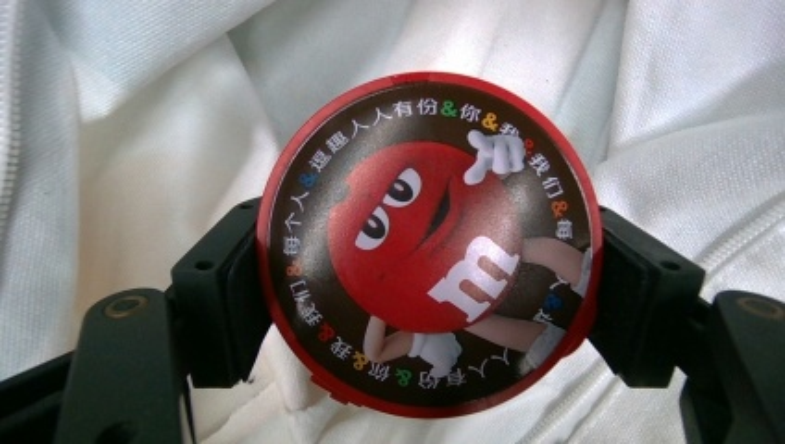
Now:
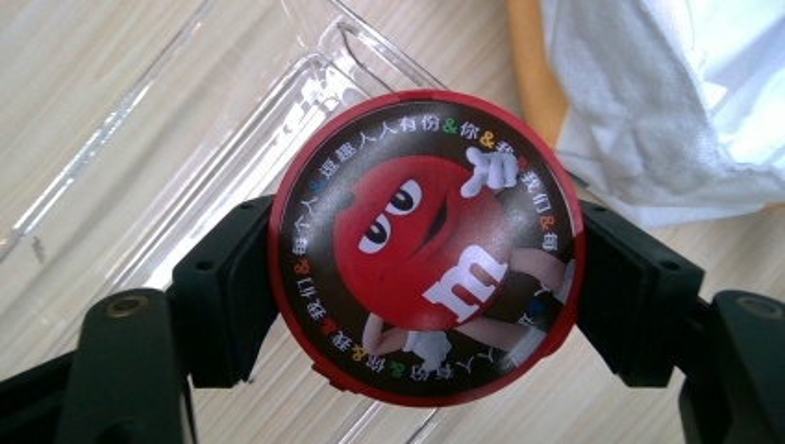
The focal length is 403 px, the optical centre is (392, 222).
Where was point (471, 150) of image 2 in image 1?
moved
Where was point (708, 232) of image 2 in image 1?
out of view
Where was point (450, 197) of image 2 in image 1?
moved
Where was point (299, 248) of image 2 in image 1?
moved
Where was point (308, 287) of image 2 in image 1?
moved
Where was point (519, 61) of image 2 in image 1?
hidden
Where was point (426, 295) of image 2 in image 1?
moved
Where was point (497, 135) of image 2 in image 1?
moved
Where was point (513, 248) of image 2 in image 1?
moved
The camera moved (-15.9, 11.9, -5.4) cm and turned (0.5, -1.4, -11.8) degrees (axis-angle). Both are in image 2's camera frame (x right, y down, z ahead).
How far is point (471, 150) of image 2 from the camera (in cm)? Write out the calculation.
Same point in image 1: it moved, so can't triangulate
Estimated depth ≈ 7.9 cm
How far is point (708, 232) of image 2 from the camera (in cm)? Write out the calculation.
Same point in image 1: out of view, so can't triangulate
Estimated depth ≈ 20.7 cm
